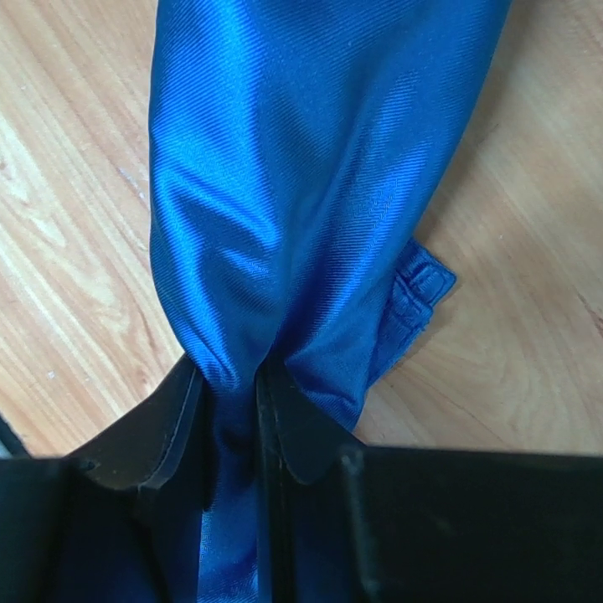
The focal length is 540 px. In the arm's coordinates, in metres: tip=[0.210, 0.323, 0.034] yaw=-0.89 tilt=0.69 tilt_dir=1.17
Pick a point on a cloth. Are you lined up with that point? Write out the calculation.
Cloth: pixel (315, 90)
Where the gripper would land if lowered straight down: (251, 337)
Error right in the picture ≈ 0.029 m
Error up in the picture ≈ 0.067 m
Picture right, in the arm's axes = (cos(yaw), sin(yaw)) = (cos(-0.89), sin(-0.89)) = (0.629, -0.777)
Picture up, in the arm's axes = (-sin(yaw), cos(yaw)) = (0.777, 0.629)
Move = error right × picture right + error up × picture up = 0.029 × (0.629, -0.777) + 0.067 × (0.777, 0.629) = (0.070, 0.020) m
New position = tip + move = (0.210, 0.323) + (0.070, 0.020) = (0.280, 0.343) m
Distance to move = √(0.070² + 0.020²) = 0.073 m
Lined up (within 0.02 m)? 0.073 ≥ 0.02, so no
